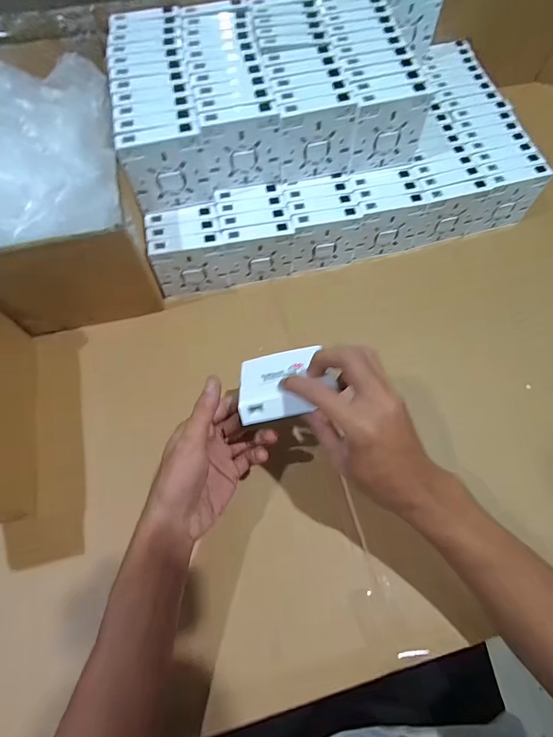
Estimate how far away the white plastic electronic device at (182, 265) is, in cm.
48.1
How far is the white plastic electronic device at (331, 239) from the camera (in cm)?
50.1
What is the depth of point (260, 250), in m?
0.480
